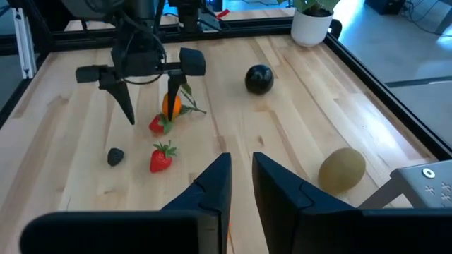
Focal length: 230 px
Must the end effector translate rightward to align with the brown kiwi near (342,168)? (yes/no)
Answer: yes
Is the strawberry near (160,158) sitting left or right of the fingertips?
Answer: left
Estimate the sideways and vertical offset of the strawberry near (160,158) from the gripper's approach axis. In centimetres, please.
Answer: left by 10.4 cm; down by 10.8 cm
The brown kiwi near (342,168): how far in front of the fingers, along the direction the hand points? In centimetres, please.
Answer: around 17.4 cm
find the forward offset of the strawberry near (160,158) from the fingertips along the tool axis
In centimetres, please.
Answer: around 20.2 cm
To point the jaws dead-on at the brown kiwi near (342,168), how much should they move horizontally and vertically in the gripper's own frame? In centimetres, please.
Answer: right by 14.8 cm; down by 10.7 cm
